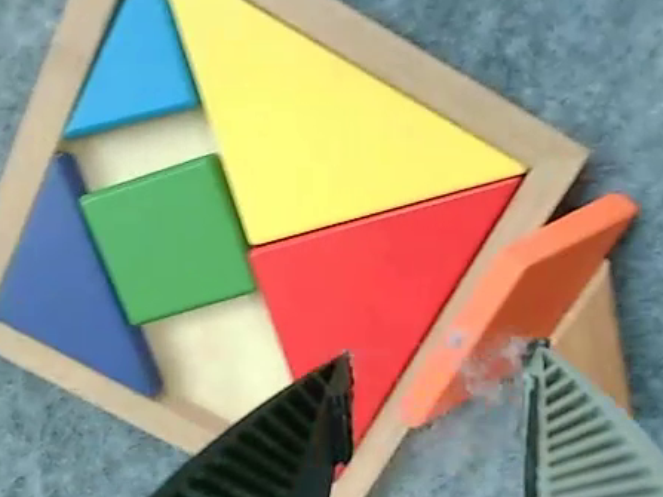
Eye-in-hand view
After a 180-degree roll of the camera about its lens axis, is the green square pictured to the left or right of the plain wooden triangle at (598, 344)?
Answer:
right
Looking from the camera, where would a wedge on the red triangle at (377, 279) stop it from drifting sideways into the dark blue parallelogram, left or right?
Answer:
left
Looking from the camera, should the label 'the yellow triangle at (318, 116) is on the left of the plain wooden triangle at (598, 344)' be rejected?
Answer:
no
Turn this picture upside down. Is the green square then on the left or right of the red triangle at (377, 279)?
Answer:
right
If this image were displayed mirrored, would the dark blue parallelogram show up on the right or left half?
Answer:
right
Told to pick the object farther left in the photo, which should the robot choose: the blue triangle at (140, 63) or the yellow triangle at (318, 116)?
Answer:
the blue triangle
